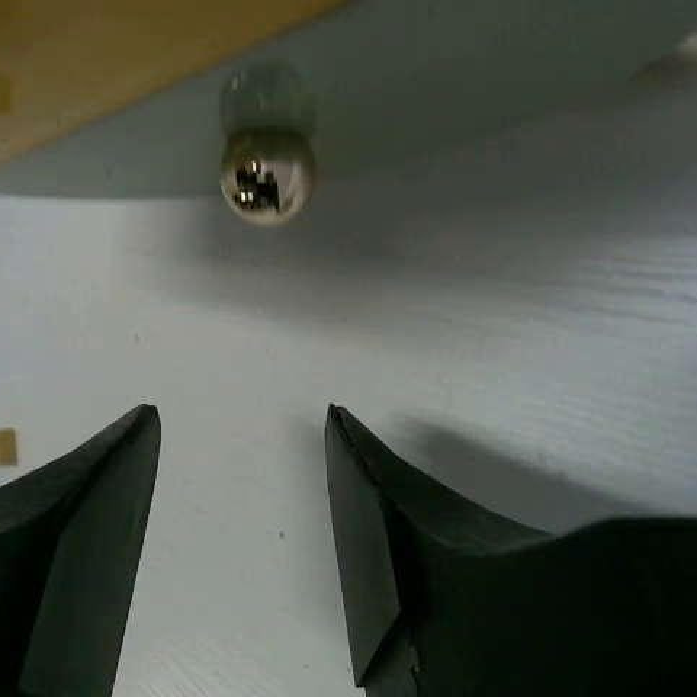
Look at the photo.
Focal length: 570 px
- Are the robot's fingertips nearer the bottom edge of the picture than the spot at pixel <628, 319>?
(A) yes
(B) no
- A
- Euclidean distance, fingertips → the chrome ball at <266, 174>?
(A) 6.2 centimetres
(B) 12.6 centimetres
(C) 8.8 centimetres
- A
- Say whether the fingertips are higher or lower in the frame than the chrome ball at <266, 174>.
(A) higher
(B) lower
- B
